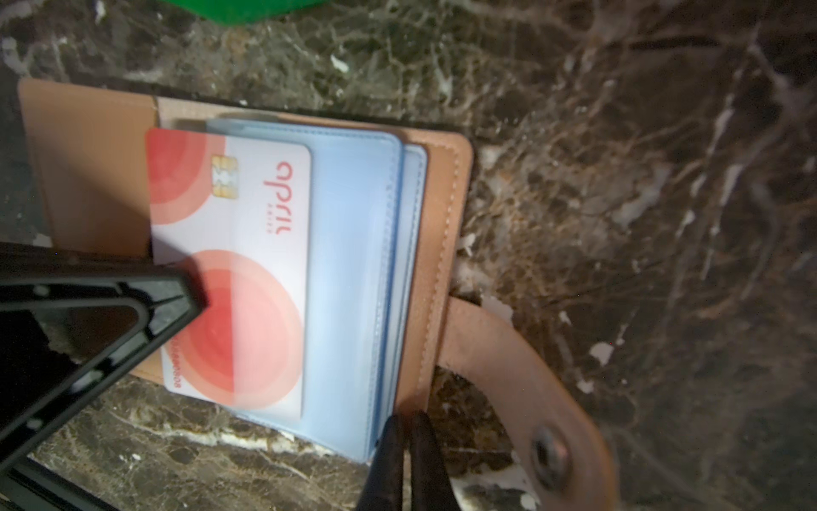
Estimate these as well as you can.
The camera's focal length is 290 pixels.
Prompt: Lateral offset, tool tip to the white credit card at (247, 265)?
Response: left: 4.8 cm

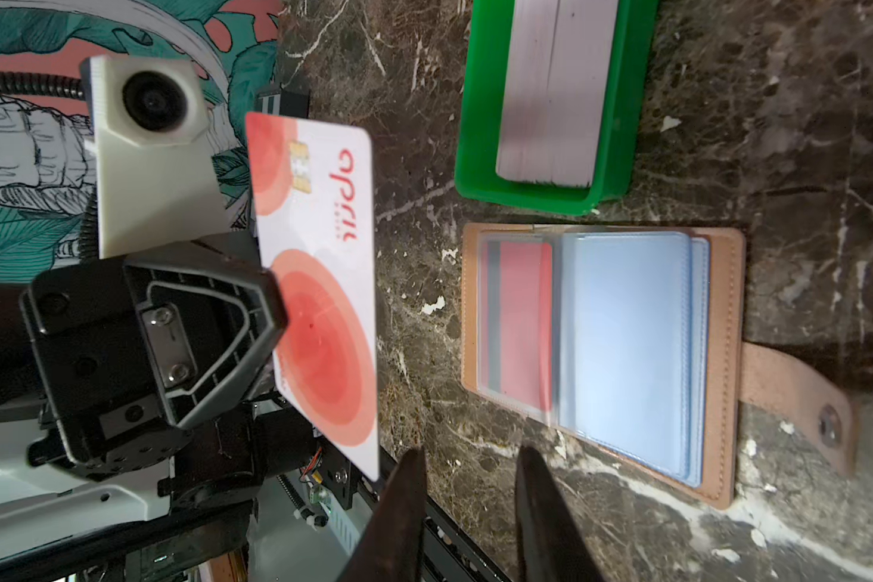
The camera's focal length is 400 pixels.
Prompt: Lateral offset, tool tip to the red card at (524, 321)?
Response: right: 3.2 cm

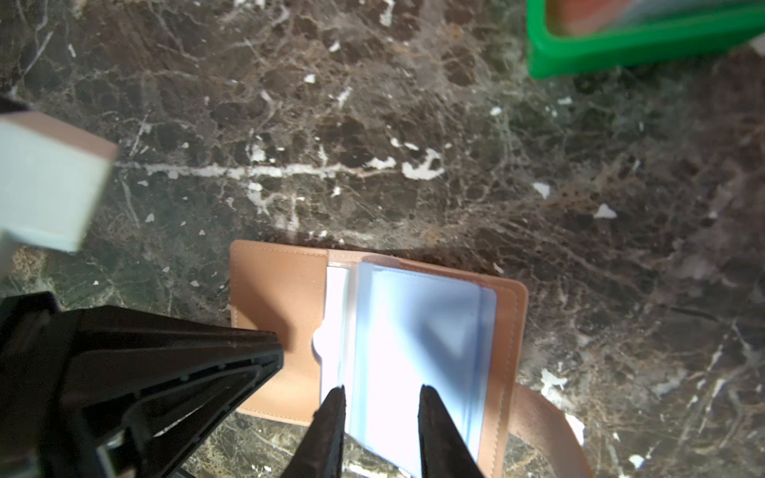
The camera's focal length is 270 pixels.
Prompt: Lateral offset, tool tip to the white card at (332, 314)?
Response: left: 2.8 cm

